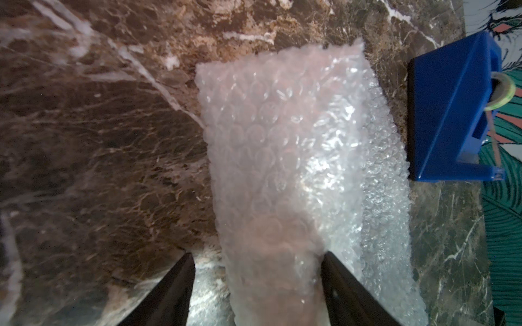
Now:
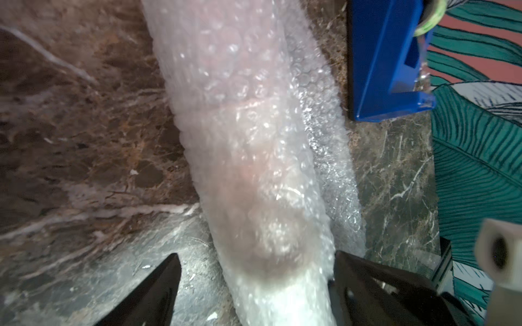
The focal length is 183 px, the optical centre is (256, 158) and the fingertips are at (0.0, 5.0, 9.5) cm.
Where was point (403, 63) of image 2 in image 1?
[471, 136]
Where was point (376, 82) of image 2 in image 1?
[441, 150]
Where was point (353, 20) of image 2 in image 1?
[415, 89]
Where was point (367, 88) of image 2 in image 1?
[430, 153]
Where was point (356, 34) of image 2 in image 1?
[419, 102]
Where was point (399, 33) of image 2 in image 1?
[468, 110]
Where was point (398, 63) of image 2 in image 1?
[466, 136]
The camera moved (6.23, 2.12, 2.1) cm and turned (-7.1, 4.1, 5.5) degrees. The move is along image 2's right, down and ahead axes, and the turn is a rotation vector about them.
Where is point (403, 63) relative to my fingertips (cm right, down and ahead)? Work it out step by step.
Same point in image 1: (471, 136)
Lens distortion: small
Corrected for the turn = (471, 136) rotated by (7.1, -4.1, -5.5) degrees = (444, 96)
Shift in x = 444 - 403 = 41 px
Pixels from centre = 444 - 256 = 188 px
Depth = (focal length × move right - pixels from centre × move ahead) / shift = (183 × 6.23 - 188 × 2.1) / 41 = (1140.09 - 394.8) / 41 = 745.29 / 41 = 18.2 cm
Right of the camera ≈ 14.7 cm
Down from the camera ≈ -8.9 cm
From the fingertips = (right, down, depth) - fingertips = (14.7, -8.9, 18.2) - (0.0, 5.0, 9.5) = (14.7, -13.9, 8.7) cm
Would the fingertips close on that exact spot? no
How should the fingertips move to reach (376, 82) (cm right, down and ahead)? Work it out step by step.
Same point in image 1: (441, 150)
Lens distortion: small
Corrected for the turn = (441, 150) rotated by (7.1, -4.1, -5.5) degrees = (417, 112)
Shift in x = 417 - 376 = 41 px
Pixels from centre = 417 - 256 = 161 px
Depth = (focal length × move right - pixels from centre × move ahead) / shift = (183 × 6.23 - 161 × 2.1) / 41 = (1140.09 - 338.1) / 41 = 801.99 / 41 = 19.6 cm
Right of the camera ≈ 12.9 cm
Down from the camera ≈ -7.6 cm
From the fingertips = (right, down, depth) - fingertips = (12.9, -7.6, 19.6) - (0.0, 5.0, 9.5) = (12.9, -12.6, 10.1) cm
Would the fingertips close on that exact spot? no
